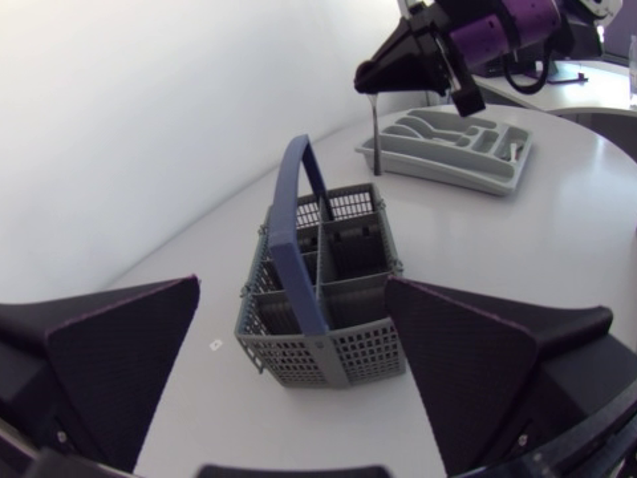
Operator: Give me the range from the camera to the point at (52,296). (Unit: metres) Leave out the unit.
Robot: 0.490
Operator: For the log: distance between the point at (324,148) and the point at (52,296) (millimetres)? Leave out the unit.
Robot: 838
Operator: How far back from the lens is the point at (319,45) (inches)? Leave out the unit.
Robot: 32.5
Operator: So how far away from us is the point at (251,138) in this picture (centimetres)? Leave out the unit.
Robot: 76.5
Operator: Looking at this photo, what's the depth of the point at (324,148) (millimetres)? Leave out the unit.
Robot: 847
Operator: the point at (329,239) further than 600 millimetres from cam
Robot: no
